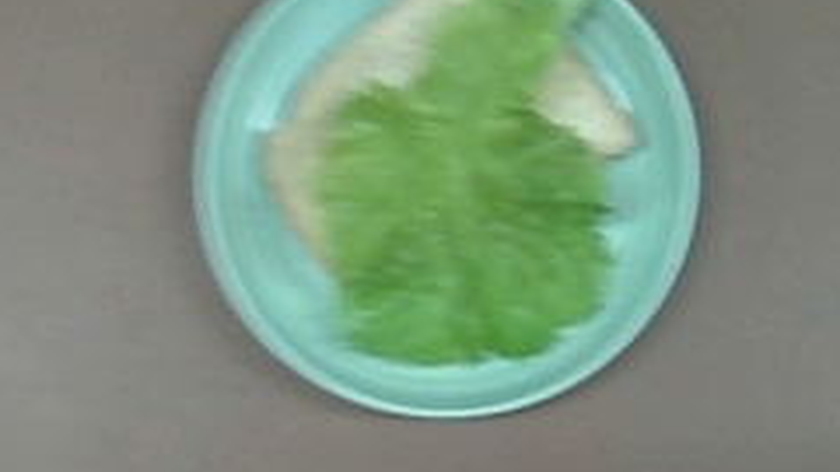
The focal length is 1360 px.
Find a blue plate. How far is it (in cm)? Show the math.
Pixel: (267, 274)
Edges: (194, 173), (698, 173)
Size in the image = 698 - 194 = 504 px
True size ≈ 20.3 cm
Depth = focal length * true size / size in the image = 1360 * 20.3 / 504 = 54.8 cm
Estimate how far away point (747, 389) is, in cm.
56.1
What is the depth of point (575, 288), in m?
0.549
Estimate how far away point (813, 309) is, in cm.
55.8
